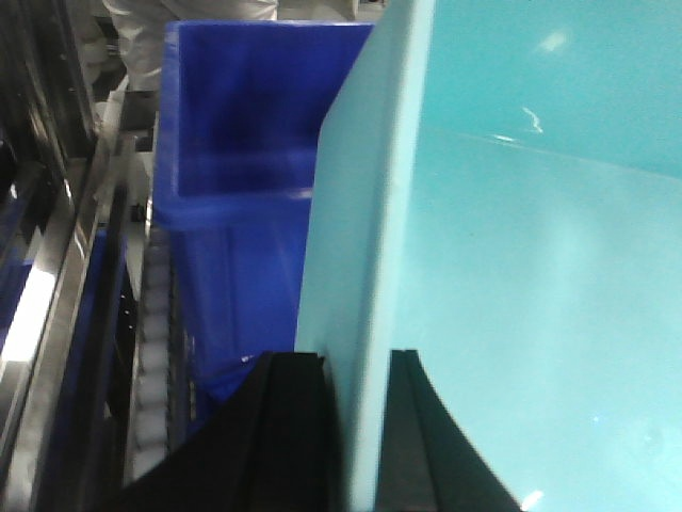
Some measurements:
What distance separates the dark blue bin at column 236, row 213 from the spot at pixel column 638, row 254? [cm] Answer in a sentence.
Between the dark blue bin at column 236, row 213 and the spot at pixel column 638, row 254, the distance is 22.0 cm.

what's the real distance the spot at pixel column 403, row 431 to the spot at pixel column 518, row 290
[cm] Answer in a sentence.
Going straight from the spot at pixel column 403, row 431 to the spot at pixel column 518, row 290 covers 13.2 cm.

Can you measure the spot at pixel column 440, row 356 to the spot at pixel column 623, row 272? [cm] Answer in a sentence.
A straight line from the spot at pixel column 440, row 356 to the spot at pixel column 623, row 272 would be 9.2 cm long.

